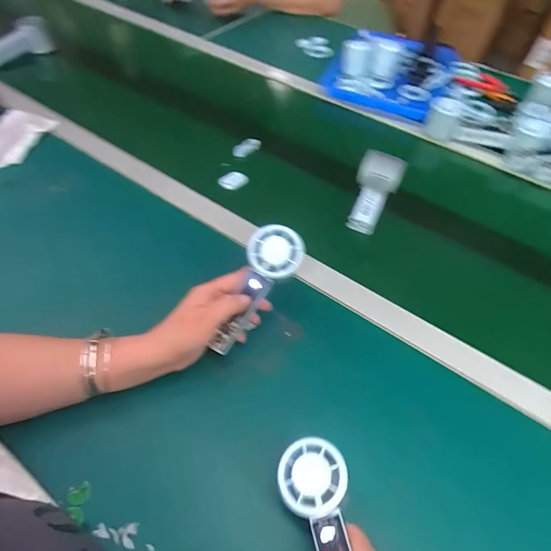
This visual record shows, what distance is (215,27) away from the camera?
975mm

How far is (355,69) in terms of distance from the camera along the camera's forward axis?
0.898 m

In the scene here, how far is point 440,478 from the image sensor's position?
19.28 inches

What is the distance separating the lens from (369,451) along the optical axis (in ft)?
1.682

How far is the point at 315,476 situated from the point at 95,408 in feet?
0.780

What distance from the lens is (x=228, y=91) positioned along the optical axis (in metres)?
0.950

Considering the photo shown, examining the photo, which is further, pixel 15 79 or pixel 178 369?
pixel 15 79

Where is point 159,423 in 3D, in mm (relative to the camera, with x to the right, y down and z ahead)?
(-125, 159, 400)

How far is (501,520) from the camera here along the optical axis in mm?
455

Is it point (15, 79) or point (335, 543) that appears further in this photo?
point (15, 79)

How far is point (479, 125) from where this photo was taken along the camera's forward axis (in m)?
0.703

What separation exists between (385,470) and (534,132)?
25.03 inches

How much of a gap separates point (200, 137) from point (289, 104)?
0.296 m

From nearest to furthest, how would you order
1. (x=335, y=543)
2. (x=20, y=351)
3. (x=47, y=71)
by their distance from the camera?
(x=335, y=543) < (x=20, y=351) < (x=47, y=71)

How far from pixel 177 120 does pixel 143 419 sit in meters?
0.835

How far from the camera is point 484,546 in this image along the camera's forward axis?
450 millimetres

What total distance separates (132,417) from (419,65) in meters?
0.917

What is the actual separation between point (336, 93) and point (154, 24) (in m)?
0.502

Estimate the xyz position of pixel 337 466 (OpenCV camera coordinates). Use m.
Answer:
(0.052, 0.158, 0.308)

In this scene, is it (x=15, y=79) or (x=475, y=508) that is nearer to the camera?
(x=475, y=508)

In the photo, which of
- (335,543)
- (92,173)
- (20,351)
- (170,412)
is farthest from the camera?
(92,173)

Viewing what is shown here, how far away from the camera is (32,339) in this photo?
1.236 feet

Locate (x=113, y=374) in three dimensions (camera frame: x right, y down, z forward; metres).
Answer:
(-0.163, 0.099, 0.373)
